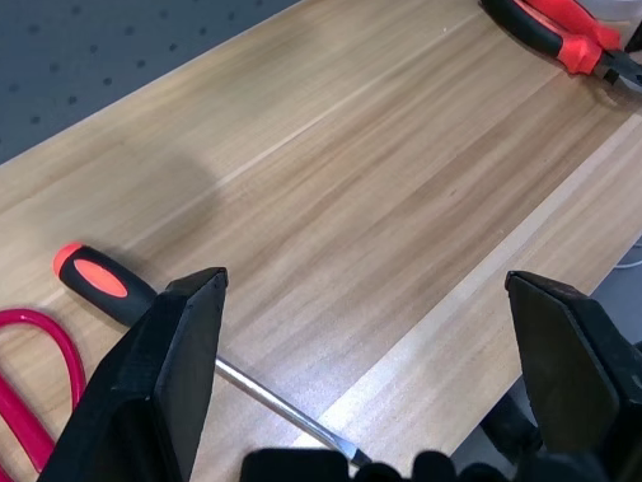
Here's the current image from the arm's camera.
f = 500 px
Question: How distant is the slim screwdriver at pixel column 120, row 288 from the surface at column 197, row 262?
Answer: approx. 4.3 cm

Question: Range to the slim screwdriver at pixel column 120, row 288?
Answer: approx. 24.2 cm

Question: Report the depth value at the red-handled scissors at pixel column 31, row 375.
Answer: approx. 23.8 cm

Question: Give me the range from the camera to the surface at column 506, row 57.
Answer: approx. 35.6 cm

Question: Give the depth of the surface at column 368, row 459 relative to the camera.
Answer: approx. 21.8 cm

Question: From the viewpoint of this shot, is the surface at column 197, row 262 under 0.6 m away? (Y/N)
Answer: Y

